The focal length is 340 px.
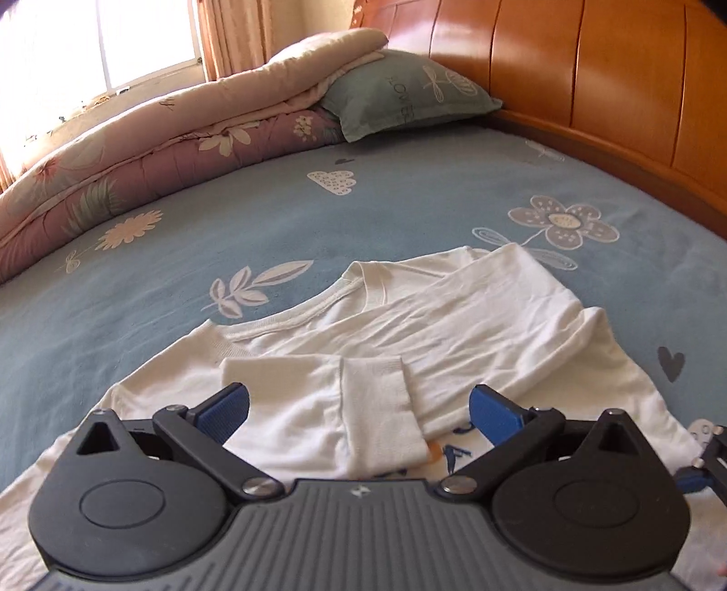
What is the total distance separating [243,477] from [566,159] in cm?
79.0

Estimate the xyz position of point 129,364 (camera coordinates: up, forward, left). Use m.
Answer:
(-0.056, 0.271, 0.224)

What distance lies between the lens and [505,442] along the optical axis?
0.073 metres

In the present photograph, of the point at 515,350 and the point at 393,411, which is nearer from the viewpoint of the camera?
the point at 393,411

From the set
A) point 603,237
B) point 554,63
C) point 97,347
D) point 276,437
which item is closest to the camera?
point 276,437

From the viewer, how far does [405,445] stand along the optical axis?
0.184m

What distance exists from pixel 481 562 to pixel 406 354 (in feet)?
0.692

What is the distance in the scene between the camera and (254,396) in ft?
0.726

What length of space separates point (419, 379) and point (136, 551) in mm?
211

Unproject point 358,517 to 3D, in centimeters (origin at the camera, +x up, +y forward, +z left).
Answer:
(-3.6, 5.0, 0.0)

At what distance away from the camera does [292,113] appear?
706mm

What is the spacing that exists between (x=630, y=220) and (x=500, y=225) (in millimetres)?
234

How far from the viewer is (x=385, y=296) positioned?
30.2 cm

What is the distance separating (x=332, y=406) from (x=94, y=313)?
0.351 m

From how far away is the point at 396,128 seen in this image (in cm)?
70.6

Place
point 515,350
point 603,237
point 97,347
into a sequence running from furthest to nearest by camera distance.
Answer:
1. point 603,237
2. point 97,347
3. point 515,350

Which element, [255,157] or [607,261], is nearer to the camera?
[607,261]

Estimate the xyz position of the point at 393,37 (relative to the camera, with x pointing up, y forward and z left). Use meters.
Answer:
(1.013, 0.971, -0.125)

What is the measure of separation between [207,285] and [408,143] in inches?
21.26

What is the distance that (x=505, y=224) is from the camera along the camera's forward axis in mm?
391

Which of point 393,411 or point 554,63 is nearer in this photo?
point 393,411

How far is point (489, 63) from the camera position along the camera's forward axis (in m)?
0.687

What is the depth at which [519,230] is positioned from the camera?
0.379m
